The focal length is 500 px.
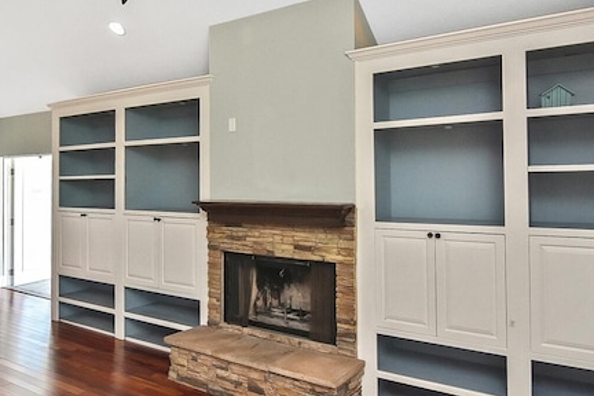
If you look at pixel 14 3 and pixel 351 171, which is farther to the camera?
pixel 14 3

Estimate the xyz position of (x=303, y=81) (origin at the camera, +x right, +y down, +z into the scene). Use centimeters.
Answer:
(4, -89, 376)

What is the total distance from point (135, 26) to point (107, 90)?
1.38m

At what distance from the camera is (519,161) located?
310cm

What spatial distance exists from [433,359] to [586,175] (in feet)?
5.36

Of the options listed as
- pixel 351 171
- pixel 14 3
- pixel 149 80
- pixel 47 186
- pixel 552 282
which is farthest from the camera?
pixel 47 186

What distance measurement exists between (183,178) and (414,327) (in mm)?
2854

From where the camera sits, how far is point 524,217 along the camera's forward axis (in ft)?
10.1

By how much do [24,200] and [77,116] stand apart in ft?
8.66

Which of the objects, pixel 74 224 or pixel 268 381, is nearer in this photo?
pixel 268 381

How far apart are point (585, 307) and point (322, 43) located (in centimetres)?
235

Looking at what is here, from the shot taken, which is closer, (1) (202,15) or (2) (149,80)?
(1) (202,15)

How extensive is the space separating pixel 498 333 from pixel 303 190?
5.17 feet

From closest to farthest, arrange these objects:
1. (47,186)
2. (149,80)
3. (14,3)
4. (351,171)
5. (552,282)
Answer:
(552,282) → (351,171) → (14,3) → (149,80) → (47,186)

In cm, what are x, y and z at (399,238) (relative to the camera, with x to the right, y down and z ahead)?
(68, 27, 345)

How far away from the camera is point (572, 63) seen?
3393 millimetres

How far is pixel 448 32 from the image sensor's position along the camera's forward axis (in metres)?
3.55

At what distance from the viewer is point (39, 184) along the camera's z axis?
24.6 ft

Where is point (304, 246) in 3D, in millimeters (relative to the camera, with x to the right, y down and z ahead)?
(49, 357, 3766)

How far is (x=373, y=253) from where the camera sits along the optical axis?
139 inches

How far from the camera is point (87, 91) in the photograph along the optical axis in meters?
5.59

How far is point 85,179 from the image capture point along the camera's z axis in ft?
18.1

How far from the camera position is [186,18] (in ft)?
13.5
